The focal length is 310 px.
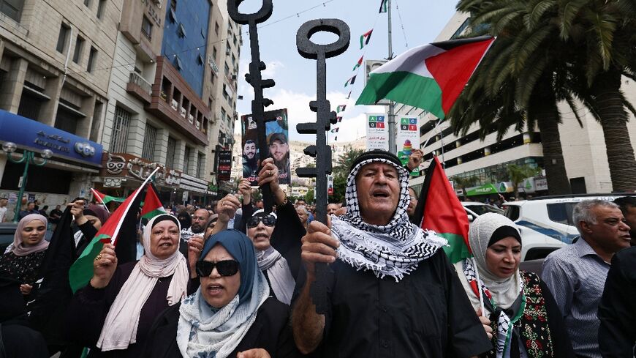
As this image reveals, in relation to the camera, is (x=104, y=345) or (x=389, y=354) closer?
(x=389, y=354)

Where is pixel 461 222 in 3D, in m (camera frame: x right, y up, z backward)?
(1.17, -0.35, -2.55)

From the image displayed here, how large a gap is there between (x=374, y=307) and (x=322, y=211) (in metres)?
0.57

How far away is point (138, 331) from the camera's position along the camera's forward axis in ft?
7.64

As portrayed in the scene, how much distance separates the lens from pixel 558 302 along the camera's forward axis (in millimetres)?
2473

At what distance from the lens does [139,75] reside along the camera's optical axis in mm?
19250

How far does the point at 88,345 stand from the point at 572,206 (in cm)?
742

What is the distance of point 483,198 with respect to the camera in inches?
1475

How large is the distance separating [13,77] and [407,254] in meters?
16.3

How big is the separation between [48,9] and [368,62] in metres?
13.2

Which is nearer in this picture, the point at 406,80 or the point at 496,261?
the point at 496,261

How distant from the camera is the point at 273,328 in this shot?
175 cm

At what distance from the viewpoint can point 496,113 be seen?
14086mm

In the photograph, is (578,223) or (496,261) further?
(578,223)

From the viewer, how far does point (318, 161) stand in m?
1.39

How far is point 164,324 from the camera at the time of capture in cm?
189

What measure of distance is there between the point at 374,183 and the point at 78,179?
18805 mm

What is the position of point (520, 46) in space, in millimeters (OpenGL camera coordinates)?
(6652, 4354, -10273)

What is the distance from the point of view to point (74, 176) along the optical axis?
1585 centimetres

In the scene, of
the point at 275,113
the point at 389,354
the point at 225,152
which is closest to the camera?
the point at 389,354

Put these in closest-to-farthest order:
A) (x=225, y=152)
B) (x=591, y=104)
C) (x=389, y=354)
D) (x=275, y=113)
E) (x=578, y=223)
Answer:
(x=389, y=354), (x=275, y=113), (x=578, y=223), (x=591, y=104), (x=225, y=152)

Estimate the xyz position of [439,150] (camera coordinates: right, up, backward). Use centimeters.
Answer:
(1804, 423, -4628)

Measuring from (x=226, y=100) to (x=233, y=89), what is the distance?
13.8 feet
